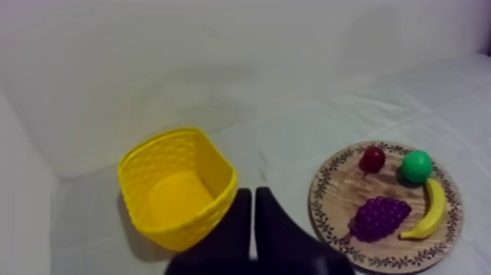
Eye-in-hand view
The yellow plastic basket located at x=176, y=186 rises 114 millimetres from the work surface.
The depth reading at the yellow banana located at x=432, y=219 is 411 millimetres.
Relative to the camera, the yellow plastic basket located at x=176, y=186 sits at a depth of 611 millimetres.
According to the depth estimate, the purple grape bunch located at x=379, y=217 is 428 millimetres from the camera.
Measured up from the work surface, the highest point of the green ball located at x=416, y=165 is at 64 millimetres.
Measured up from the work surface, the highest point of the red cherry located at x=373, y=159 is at 49 millimetres.
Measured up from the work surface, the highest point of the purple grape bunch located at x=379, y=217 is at 52 millimetres.
